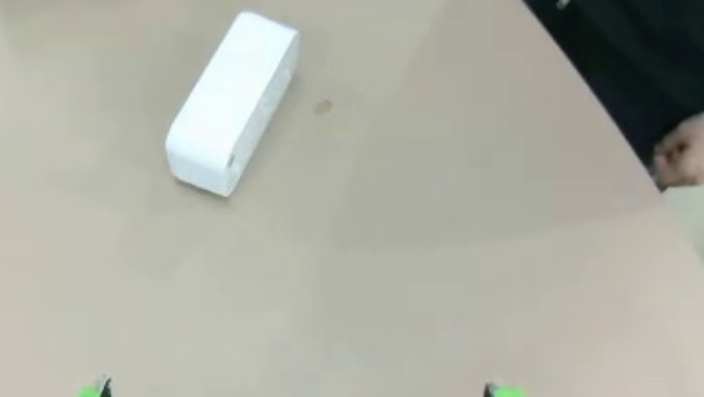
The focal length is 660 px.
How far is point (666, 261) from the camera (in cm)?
48.9
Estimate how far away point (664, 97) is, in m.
0.625
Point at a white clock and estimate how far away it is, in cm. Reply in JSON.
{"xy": [231, 102], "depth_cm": 46.1}
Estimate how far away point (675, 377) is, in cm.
44.9
